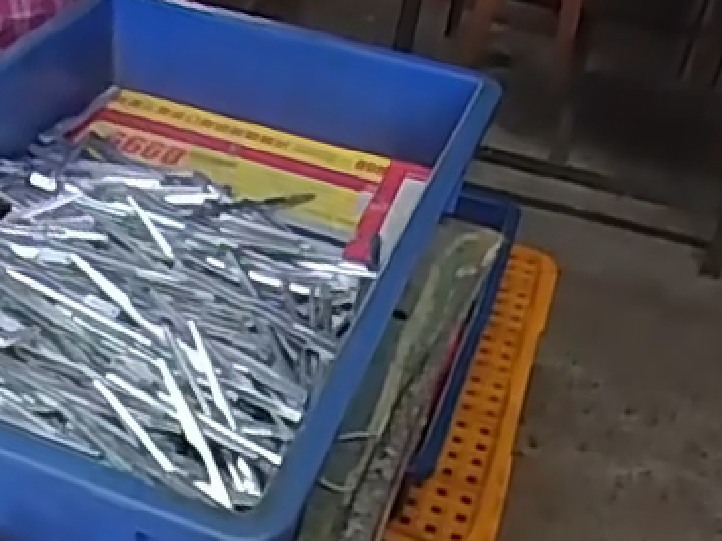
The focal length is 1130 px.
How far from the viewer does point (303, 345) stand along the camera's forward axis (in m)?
0.549

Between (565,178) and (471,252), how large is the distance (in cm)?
98.3

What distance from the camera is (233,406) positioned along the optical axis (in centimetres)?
50.6

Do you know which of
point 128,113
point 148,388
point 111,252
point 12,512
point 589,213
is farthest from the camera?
point 589,213

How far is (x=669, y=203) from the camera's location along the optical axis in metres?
1.674

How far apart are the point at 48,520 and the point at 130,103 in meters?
0.402

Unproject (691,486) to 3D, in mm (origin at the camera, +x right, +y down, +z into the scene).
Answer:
(365, 241, 1312)

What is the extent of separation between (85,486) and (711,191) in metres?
1.454

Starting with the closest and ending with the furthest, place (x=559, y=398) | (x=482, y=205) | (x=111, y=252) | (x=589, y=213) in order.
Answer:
1. (x=111, y=252)
2. (x=482, y=205)
3. (x=559, y=398)
4. (x=589, y=213)

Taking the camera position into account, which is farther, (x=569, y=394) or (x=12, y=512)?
(x=569, y=394)

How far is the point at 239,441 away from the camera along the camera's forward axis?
486mm

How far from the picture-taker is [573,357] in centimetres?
144.4

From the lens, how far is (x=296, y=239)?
0.647m

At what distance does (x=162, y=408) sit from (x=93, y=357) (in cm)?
4.6

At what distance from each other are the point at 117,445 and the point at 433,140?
40.5 centimetres

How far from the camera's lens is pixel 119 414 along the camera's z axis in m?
0.479

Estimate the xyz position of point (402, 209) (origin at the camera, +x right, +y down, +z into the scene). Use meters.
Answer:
(0.025, -0.038, 0.709)

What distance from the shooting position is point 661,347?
4.891ft

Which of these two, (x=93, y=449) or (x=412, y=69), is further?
(x=412, y=69)

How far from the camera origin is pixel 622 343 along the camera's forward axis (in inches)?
58.34

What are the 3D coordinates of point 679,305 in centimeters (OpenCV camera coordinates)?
(42.1, 4.7, 156.4)

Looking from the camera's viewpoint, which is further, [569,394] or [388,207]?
[569,394]

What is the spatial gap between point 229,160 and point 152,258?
155 millimetres
